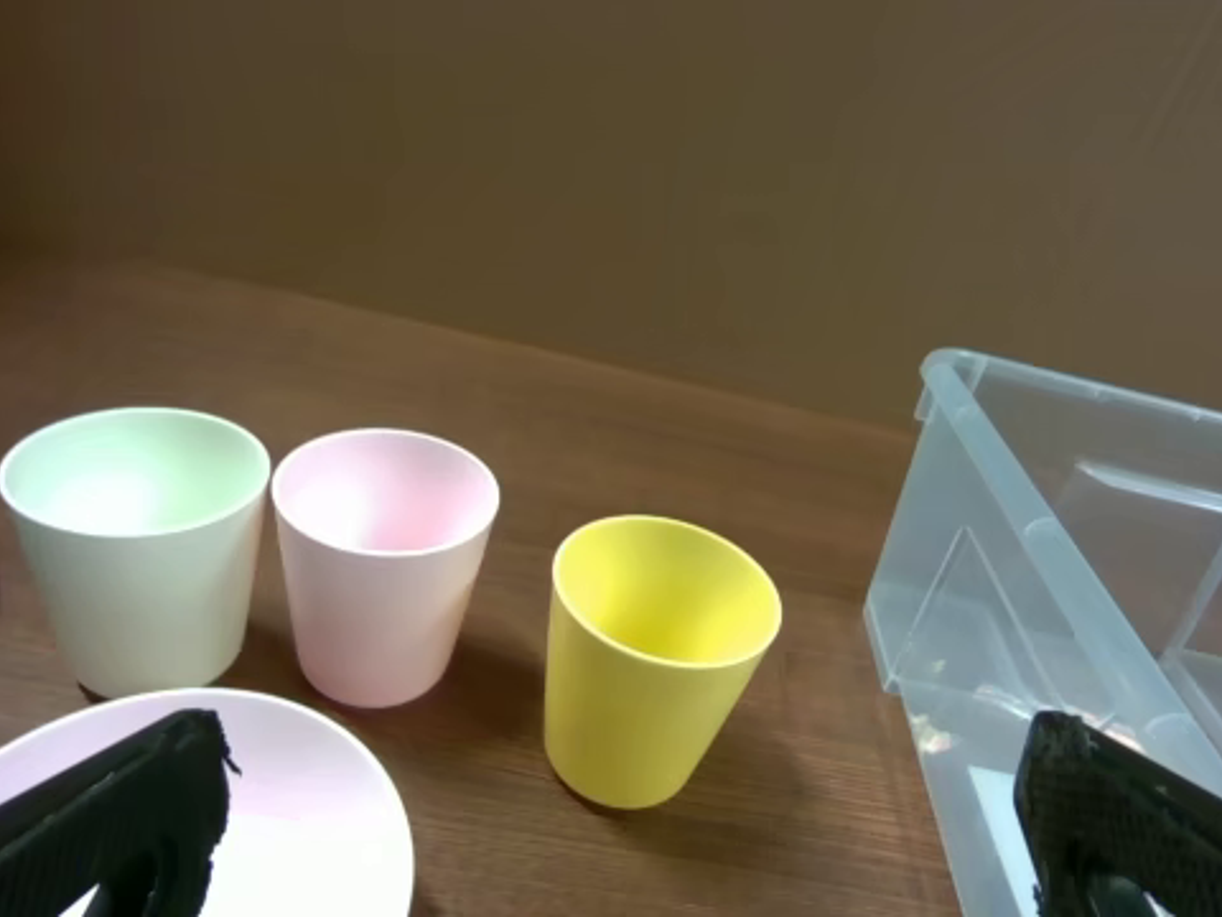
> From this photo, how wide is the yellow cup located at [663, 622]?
6.5 cm
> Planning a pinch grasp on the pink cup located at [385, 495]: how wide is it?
6.5 cm
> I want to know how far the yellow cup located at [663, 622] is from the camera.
31.8 cm
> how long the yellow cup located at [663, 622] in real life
9.9 cm
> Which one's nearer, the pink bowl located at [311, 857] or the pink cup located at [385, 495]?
the pink bowl
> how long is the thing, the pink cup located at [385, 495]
10.0 cm
